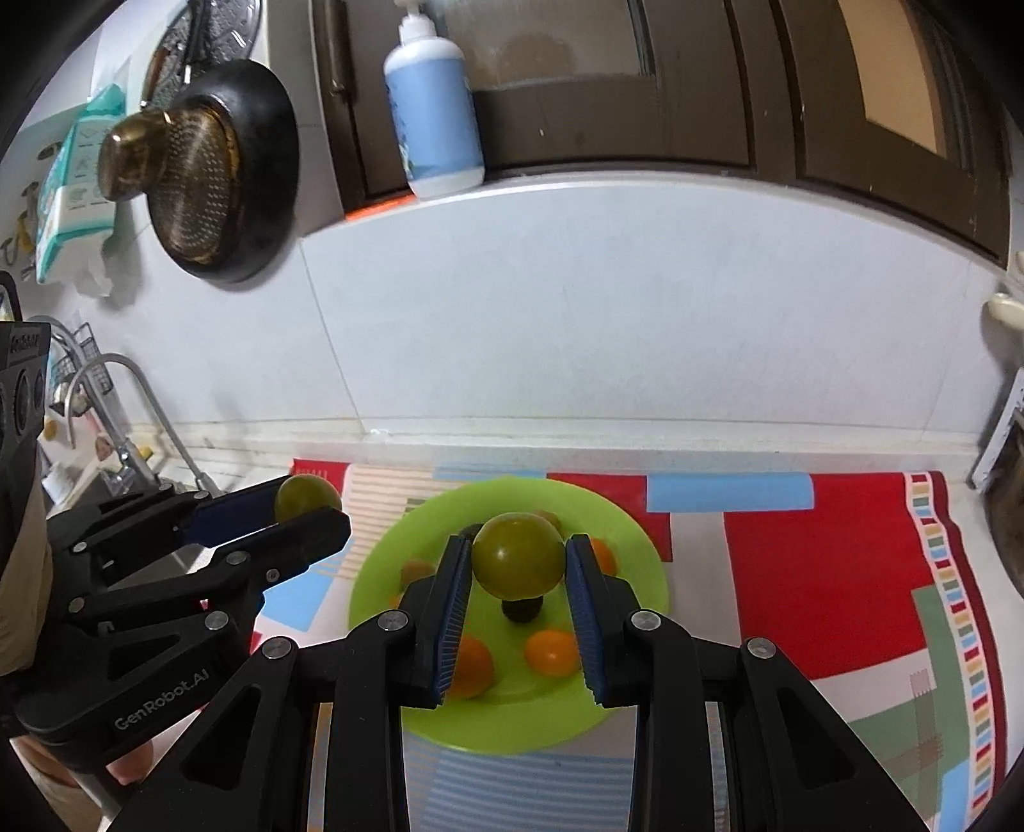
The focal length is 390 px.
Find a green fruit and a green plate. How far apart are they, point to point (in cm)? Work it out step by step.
Green fruit: at (517, 550), depth ≈ 10.6 cm
Green plate: at (528, 712), depth ≈ 18.7 cm
Gap across the image ≈ 12.5 cm
Depth gap = 18.7 - 10.6 = 8.1 cm
Total distance = √(gap across the image² + depth gap²) = √(12.5² + 8.1²) = 14.9 cm
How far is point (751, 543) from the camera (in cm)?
26.2
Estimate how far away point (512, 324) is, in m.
0.282
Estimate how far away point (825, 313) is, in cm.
21.5
